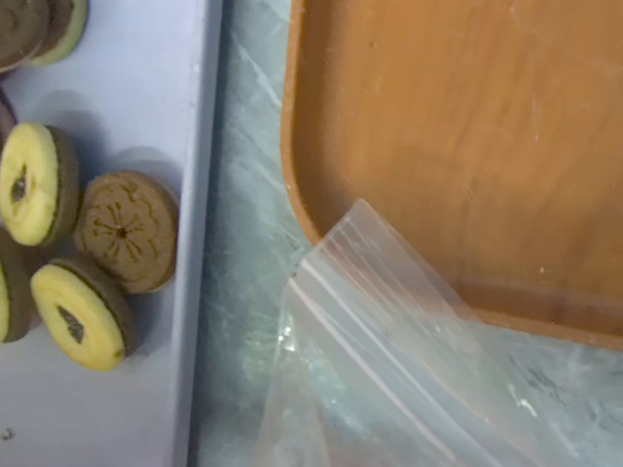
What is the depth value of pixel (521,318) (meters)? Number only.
0.128
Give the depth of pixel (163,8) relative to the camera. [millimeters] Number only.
181
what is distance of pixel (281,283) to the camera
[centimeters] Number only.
17.2
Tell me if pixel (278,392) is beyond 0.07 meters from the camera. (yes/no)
yes
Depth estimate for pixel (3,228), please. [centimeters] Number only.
19.1
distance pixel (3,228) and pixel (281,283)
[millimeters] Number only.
76
